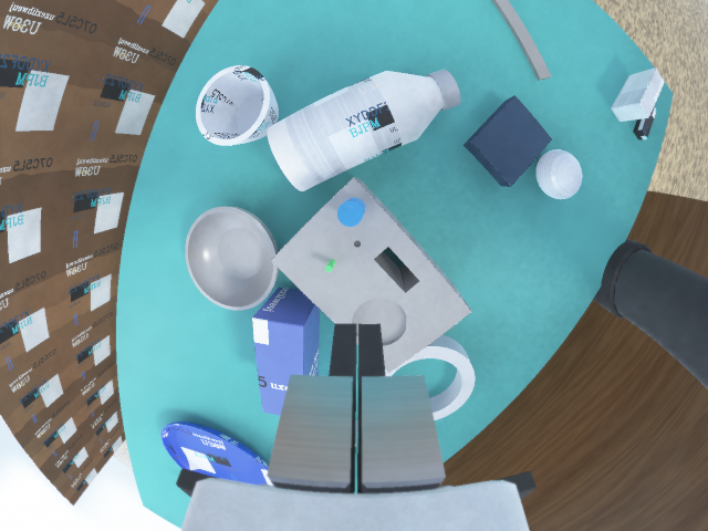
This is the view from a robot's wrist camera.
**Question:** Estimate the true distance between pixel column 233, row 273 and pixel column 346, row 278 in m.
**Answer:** 0.13

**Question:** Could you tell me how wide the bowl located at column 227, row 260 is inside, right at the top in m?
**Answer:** 0.09

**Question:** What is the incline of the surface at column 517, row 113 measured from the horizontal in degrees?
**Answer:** 0

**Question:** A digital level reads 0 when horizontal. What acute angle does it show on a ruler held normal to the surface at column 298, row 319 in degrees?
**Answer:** 1

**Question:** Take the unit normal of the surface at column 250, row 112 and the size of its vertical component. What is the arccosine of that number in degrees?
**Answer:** 0

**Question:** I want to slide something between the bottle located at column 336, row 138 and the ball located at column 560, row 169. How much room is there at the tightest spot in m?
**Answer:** 0.08

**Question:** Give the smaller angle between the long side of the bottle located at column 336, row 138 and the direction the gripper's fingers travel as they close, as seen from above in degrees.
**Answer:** 25

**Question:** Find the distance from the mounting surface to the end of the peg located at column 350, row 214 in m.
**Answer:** 0.03

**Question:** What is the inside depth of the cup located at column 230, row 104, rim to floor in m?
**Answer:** 0.04

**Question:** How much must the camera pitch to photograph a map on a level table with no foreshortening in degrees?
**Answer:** 18

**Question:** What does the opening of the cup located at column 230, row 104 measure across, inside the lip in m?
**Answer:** 0.05

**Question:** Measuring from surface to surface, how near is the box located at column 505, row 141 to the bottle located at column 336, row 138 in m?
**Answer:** 0.03

